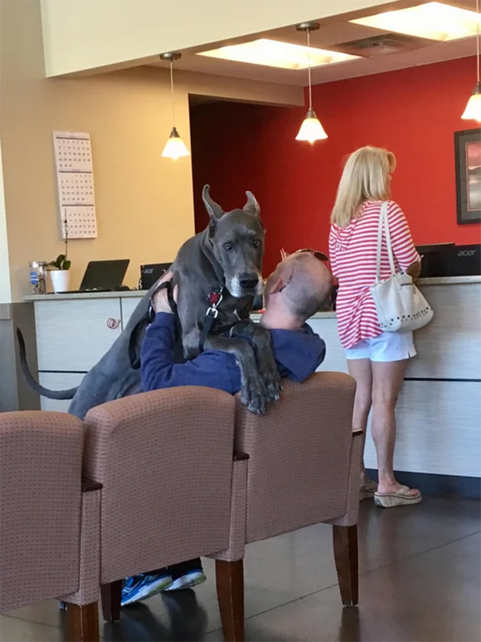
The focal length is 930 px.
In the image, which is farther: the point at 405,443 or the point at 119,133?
the point at 119,133

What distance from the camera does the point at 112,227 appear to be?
630 centimetres

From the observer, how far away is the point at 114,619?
2.75 m

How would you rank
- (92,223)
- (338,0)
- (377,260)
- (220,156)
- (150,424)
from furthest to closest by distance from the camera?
(220,156) > (92,223) > (338,0) > (377,260) > (150,424)

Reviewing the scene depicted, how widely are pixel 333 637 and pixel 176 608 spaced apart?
536 millimetres

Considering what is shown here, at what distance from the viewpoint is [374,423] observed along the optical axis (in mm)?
4012

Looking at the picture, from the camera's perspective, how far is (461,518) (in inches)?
148

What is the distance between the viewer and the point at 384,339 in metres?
3.89

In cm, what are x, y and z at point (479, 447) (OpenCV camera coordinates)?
(104, 55, 405)

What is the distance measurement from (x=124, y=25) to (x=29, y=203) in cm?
124

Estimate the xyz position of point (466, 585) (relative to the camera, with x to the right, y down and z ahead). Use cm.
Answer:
(71, 83, 293)

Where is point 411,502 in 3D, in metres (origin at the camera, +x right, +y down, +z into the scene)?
(0.74, 0.78, 4.03)

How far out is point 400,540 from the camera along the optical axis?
11.4ft

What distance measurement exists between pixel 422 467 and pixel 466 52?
375 centimetres

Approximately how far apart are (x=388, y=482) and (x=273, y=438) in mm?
1662

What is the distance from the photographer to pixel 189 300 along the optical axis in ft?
8.79

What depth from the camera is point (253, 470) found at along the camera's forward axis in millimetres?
2459

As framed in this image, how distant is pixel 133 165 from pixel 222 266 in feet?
13.0

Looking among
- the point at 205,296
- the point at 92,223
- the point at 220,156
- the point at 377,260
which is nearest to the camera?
the point at 205,296

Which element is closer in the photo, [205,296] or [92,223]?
[205,296]

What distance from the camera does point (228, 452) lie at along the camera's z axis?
94.1 inches

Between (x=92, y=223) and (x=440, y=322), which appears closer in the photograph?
(x=440, y=322)

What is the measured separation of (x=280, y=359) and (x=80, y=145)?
3.93 meters
